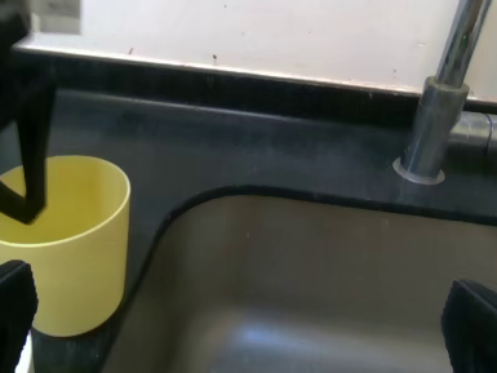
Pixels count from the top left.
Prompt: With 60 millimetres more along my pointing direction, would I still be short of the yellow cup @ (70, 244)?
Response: Yes.

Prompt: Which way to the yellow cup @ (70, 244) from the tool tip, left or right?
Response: Left, no doubt.

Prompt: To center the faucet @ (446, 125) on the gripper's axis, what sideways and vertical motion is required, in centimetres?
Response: The sideways and vertical offset from the gripper's axis to the faucet @ (446, 125) is 17.6 centimetres to the right and 8.4 centimetres down.

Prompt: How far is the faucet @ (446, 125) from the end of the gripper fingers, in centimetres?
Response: 33.1 centimetres from the fingertips.

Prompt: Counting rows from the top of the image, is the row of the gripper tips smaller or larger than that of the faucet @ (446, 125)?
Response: The row number is larger for the gripper tips.

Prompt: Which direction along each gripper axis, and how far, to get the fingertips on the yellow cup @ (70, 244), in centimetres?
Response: Go 8.2 centimetres to the left, 6.0 centimetres down and 8.2 centimetres forward.

